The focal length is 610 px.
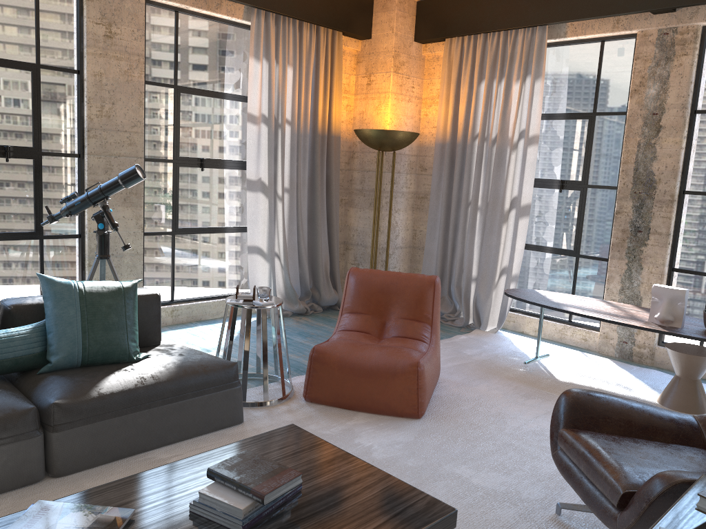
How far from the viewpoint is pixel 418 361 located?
363 cm

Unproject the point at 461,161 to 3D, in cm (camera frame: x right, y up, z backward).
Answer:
(107, 101, -602)

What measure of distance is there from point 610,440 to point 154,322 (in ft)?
8.15

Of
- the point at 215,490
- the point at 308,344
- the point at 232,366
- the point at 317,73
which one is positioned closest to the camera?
the point at 215,490

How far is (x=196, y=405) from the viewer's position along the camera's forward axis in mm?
3210

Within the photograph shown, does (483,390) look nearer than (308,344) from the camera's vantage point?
Yes

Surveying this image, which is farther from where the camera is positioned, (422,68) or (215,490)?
(422,68)

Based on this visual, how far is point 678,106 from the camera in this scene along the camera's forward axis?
15.6 feet

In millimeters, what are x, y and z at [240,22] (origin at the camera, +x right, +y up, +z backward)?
(-1004, 2172, -5480)

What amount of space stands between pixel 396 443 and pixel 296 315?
287 centimetres

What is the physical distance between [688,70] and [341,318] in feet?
10.8

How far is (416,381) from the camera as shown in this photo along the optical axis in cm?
361

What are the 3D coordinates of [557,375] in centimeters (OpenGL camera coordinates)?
(154, -84, -461)

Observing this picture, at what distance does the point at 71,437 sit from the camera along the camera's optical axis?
2.76m

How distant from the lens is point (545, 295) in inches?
195

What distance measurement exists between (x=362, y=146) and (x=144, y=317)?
3.64 metres

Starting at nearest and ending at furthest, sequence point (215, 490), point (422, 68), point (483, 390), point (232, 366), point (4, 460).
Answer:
point (215, 490), point (4, 460), point (232, 366), point (483, 390), point (422, 68)

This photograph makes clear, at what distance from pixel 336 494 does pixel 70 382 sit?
149 centimetres

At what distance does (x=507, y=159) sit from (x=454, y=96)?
90 centimetres

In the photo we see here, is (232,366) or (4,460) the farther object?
(232,366)

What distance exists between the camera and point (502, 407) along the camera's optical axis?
3.91m

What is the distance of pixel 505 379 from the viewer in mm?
4425

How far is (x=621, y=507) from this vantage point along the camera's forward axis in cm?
212
